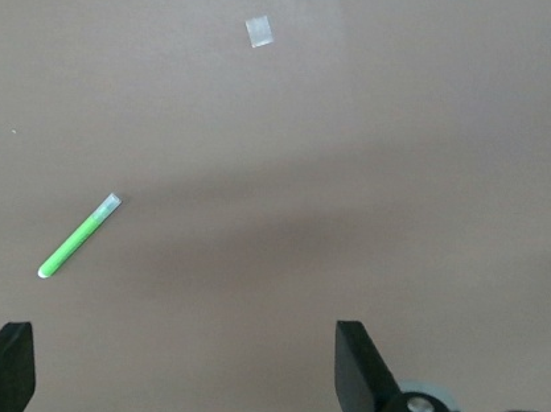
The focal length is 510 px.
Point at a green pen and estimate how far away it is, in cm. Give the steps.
Pixel: (79, 235)
Opposite edges: (40, 276), (117, 197)
Apparent size = sqrt((117 - 40)^2 + (276 - 197)^2) = 110 px
Physical size ≈ 13.3 cm
Depth = focal length * physical size / apparent size = 510 * 13.3 / 110 = 61.7 cm
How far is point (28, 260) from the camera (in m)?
0.606
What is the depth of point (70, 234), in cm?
60.0
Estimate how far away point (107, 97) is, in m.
0.581
